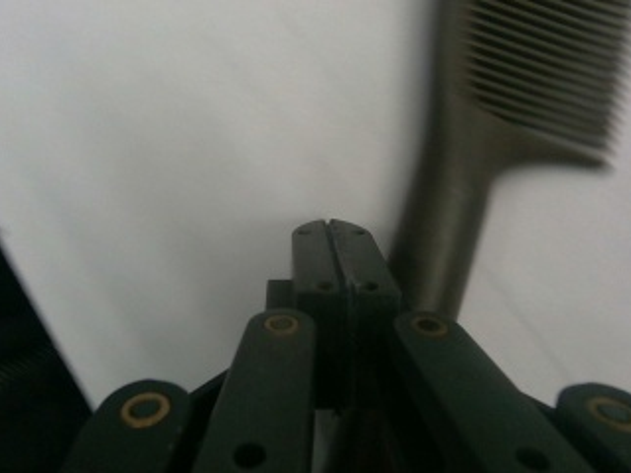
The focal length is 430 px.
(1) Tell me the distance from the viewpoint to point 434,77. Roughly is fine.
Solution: 11 cm
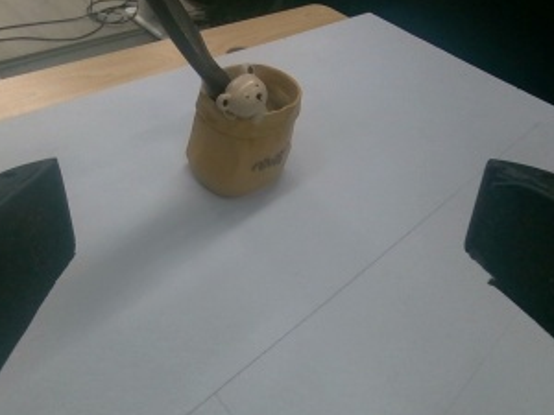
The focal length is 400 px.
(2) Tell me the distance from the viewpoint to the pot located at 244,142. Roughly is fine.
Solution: 28 cm
